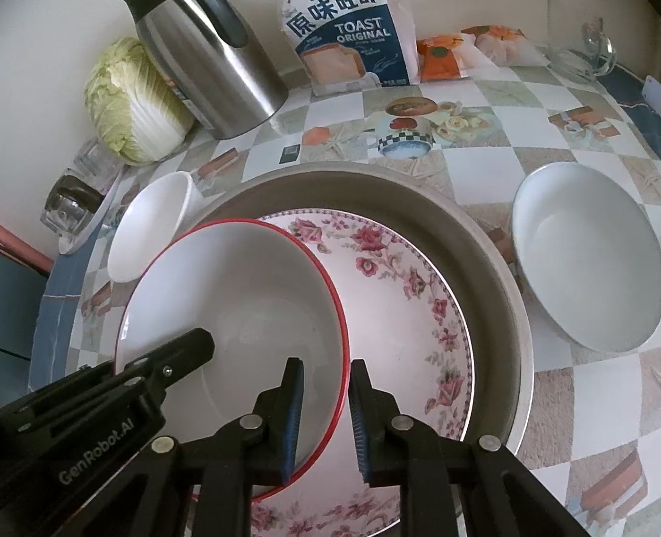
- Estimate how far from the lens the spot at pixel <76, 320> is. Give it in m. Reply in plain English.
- The spot at pixel <76, 320> is at a depth of 0.313 m.
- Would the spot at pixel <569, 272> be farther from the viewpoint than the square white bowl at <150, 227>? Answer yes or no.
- No.
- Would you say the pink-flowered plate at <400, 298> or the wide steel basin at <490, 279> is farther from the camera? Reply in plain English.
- Seen from the camera, of the pink-flowered plate at <400, 298> and the wide steel basin at <490, 279> the further one is the pink-flowered plate.
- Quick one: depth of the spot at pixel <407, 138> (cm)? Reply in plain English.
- The spot at pixel <407, 138> sits 24.1 cm from the camera.
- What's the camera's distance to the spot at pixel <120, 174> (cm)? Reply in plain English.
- Relative to the camera, the spot at pixel <120, 174> sits at a depth of 43.1 cm.
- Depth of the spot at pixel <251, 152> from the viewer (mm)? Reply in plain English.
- The spot at pixel <251, 152> is at a depth of 306 mm.
